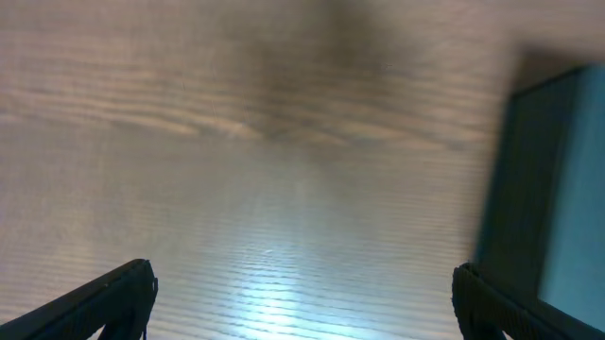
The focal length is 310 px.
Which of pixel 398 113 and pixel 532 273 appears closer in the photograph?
pixel 532 273

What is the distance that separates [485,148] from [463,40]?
101 millimetres

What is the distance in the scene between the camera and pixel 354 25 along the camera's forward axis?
0.912 feet

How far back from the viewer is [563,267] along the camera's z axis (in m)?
0.185

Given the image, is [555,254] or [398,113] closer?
[555,254]

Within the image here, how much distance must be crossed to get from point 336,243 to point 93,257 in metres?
0.216

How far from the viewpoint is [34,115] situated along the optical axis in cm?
27.6

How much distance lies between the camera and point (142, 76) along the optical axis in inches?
10.90

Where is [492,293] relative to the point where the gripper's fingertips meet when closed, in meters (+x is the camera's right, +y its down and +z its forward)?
(0.048, -0.003, -0.019)

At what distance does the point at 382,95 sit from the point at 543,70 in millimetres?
149

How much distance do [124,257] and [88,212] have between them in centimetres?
5.2

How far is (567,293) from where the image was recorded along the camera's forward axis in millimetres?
185

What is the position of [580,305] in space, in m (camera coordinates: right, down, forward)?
(0.167, 0.082, 0.184)

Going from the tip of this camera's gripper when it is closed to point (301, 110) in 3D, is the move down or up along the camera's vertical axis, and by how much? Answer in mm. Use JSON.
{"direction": "up", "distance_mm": 88}

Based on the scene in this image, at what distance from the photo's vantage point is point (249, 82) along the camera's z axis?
0.906 feet

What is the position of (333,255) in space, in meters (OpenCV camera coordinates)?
(0.025, 0.075, 0.269)

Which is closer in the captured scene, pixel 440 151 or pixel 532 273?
pixel 532 273

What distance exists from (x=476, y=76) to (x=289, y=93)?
0.170m

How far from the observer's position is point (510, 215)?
0.753ft

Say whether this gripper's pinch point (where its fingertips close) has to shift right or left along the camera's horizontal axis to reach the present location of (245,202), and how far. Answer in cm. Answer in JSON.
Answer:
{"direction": "left", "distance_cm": 5.2}

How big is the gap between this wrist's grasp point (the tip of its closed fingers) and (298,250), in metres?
0.178

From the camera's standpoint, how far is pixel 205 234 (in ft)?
0.887

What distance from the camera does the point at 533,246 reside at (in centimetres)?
19.9

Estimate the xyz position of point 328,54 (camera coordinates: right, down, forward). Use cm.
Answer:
(2.1, -10.5, 27.7)

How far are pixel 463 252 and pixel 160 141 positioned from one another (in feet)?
0.942
